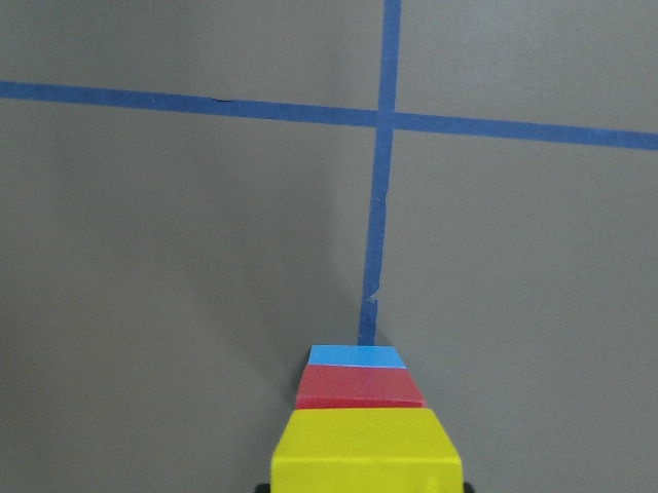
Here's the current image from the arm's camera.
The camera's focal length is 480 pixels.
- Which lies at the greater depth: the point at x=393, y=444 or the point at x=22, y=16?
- The point at x=22, y=16, I'd say.
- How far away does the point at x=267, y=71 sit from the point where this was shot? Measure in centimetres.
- 27.8 centimetres from the camera.
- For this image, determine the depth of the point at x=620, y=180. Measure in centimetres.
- 27.8 centimetres, roughly.
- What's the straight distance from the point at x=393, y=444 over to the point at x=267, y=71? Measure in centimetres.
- Close to 21.5 centimetres.
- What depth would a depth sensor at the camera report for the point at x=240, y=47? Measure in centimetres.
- It's about 27.7 centimetres away.
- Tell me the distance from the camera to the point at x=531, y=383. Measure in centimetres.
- It's about 27.9 centimetres away.
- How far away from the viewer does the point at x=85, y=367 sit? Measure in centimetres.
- 27.9 centimetres from the camera.
